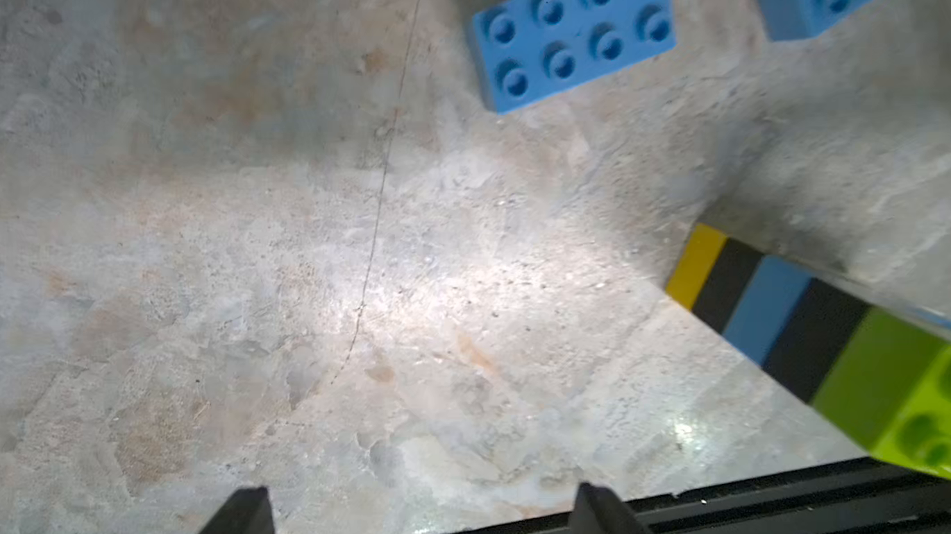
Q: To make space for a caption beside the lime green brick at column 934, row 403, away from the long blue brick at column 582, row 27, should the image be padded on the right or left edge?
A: right
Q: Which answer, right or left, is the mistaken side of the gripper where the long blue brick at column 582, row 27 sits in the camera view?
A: left
